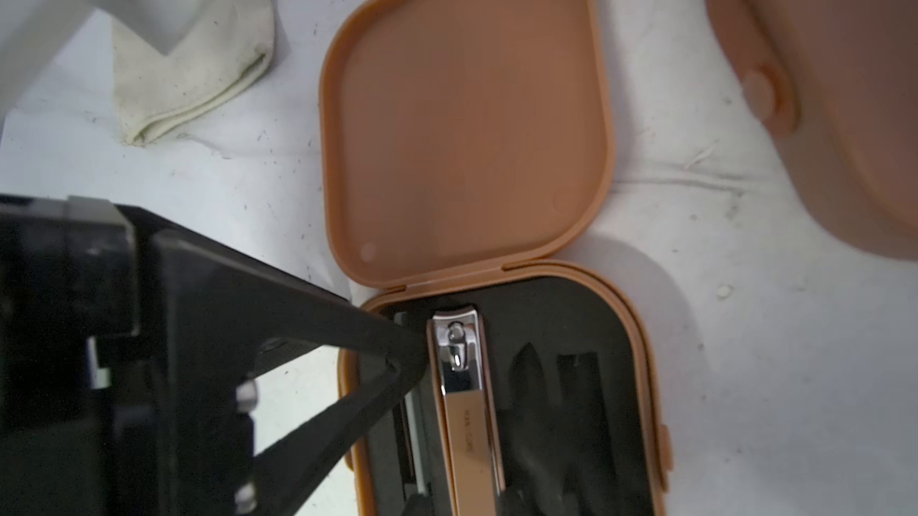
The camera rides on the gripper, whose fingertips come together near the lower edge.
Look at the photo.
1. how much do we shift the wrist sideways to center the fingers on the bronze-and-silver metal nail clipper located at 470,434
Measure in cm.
0.3 cm right, approximately.
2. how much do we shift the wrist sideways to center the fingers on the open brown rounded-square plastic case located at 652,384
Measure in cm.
5.4 cm right, approximately.
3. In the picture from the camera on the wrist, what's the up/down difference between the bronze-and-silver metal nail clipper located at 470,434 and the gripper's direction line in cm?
0.2 cm up.
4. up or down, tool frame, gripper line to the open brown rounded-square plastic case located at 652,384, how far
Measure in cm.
Go 2.5 cm up.
